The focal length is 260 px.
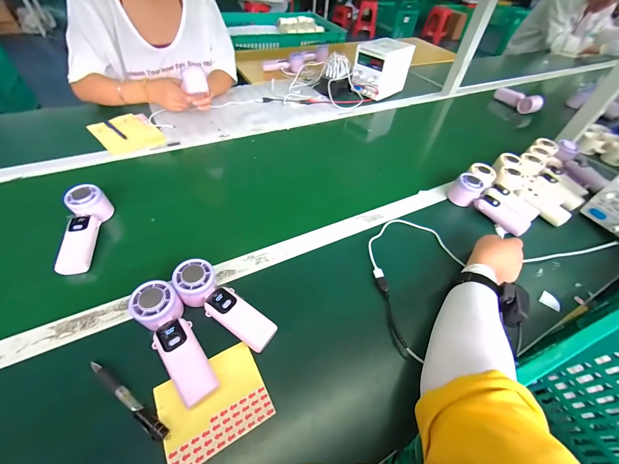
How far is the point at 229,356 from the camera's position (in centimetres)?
35.6

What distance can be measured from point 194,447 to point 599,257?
745mm

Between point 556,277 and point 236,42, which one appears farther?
point 236,42

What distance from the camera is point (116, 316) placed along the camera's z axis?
1.256 ft

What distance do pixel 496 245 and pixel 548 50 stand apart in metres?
2.13

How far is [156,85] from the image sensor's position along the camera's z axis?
0.73 meters

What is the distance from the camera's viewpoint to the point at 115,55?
75.0 centimetres

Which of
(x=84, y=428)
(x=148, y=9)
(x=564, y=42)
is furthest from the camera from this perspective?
(x=564, y=42)

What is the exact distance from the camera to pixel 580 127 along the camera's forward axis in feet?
2.43

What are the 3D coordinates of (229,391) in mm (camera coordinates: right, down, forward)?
(-101, 203, 333)

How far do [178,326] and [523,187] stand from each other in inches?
28.98

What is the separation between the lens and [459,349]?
0.29m

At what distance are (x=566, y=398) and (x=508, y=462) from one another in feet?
1.94

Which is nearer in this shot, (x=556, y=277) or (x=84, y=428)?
(x=84, y=428)

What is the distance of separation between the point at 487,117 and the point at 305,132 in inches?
32.05

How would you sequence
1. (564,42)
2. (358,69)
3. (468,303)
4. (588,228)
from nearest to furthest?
1. (468,303)
2. (588,228)
3. (358,69)
4. (564,42)

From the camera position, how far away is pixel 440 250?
50.3 cm

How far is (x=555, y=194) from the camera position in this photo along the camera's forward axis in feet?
1.98

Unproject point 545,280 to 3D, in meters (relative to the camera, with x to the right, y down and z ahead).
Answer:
(0.421, 0.087, 0.467)

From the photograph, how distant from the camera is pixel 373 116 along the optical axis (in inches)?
38.47

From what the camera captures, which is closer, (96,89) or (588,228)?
(588,228)

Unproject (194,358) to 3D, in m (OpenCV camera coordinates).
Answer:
(-0.145, 0.159, 0.330)

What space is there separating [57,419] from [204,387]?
9.83 inches
